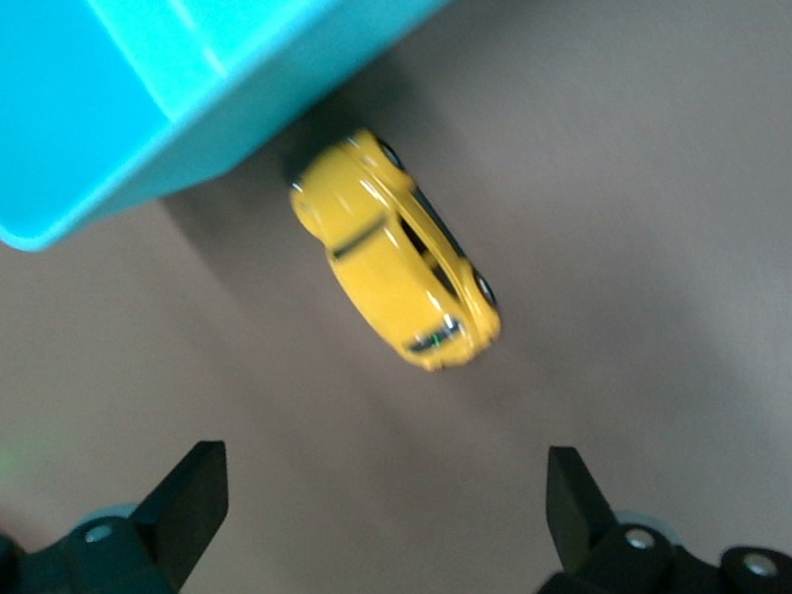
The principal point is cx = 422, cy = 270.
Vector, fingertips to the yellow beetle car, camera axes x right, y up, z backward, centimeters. (0.2, 6.4, -4.7)
